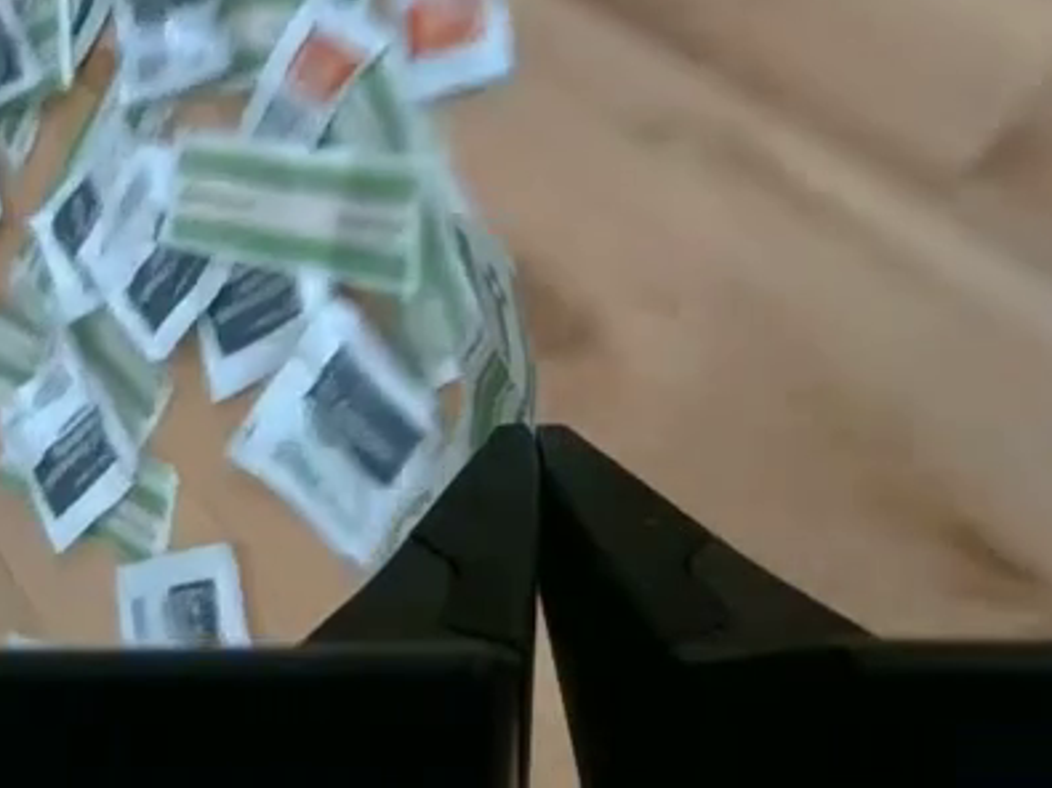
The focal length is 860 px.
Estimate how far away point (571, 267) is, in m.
0.20
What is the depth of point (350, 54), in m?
0.23
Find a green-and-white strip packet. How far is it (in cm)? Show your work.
Position in the image: (280, 206)
Edges: (289, 270), (310, 155)
Span in pixels = √((310 - 289)² + (270 - 155)²) = 117 px
Real span ≈ 3.2 cm
Depth = focal length · real span / span in pixels = 860 · 3.2 / 117 = 23.5 cm
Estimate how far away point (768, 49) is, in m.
0.18
